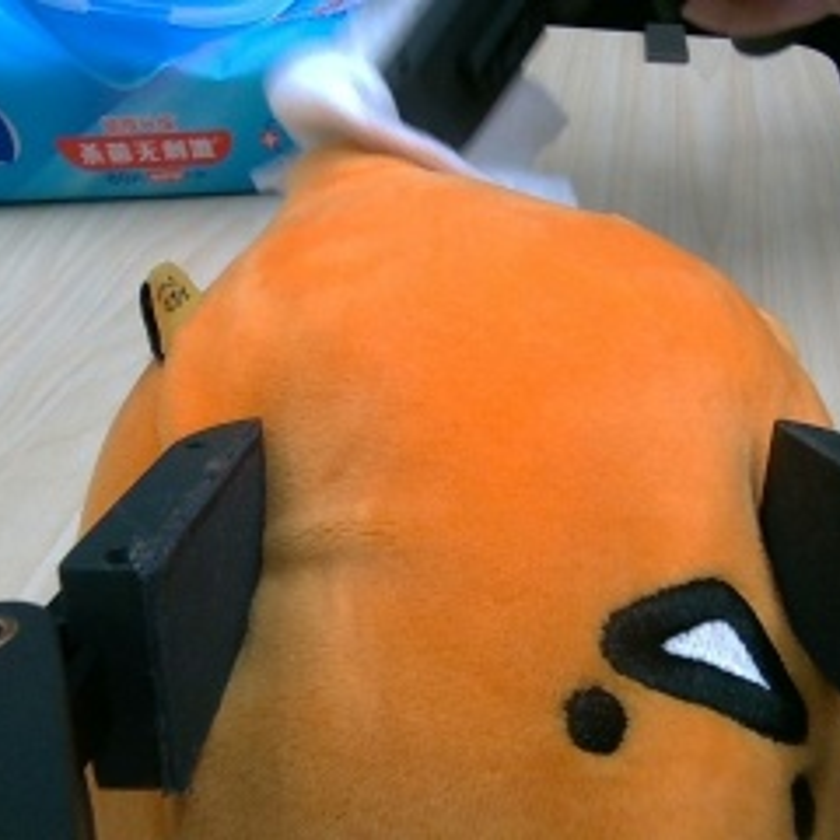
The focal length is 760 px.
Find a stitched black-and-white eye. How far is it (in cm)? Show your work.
Pixel: (687, 645)
Edges: (624, 609), (789, 677)
Size in the image = sqrt((789 - 624)**2 + (677 - 609)**2) = 178 px
True size ~ 1.8 cm
Depth = focal length * true size / size in the image = 760 * 1.8 / 178 = 7.7 cm
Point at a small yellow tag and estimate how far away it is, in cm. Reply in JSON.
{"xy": [173, 295], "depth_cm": 10.6}
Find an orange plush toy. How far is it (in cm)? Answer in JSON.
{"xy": [526, 673], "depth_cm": 7.5}
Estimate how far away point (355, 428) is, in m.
0.09
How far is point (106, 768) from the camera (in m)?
0.06
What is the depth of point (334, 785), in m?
0.07
